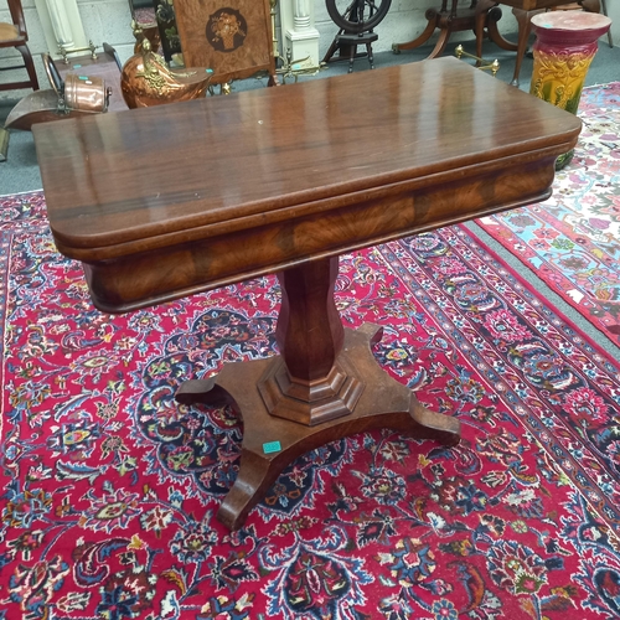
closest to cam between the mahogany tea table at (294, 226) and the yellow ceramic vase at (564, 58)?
mahogany tea table
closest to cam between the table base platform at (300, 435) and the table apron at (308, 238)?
table apron
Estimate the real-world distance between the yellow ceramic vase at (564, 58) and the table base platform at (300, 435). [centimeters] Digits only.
151.3
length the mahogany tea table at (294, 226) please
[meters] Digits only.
0.891
